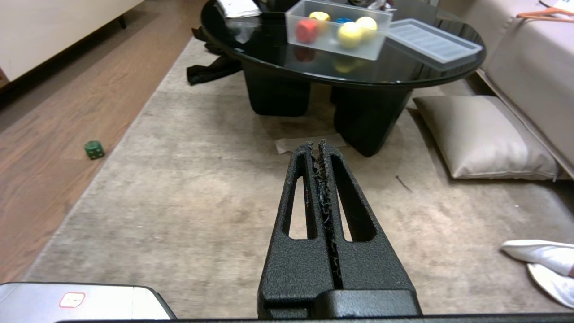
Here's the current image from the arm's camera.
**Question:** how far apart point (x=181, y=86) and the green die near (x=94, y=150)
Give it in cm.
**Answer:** Around 52.6 cm.

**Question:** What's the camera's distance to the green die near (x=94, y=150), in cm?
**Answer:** I'd estimate 99.1 cm.

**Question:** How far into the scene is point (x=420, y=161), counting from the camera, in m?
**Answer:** Looks like 1.089 m.

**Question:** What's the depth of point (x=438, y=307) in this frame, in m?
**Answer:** Close to 0.701 m.

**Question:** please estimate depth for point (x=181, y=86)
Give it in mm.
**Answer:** Close to 1383 mm.

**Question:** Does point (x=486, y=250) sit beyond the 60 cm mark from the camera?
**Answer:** Yes

